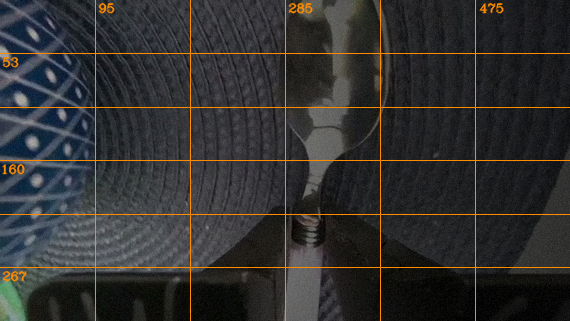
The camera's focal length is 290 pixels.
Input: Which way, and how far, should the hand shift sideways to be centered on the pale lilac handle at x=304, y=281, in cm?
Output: left 0.3 cm
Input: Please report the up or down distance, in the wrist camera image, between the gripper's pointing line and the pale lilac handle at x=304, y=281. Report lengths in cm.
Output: down 1.8 cm
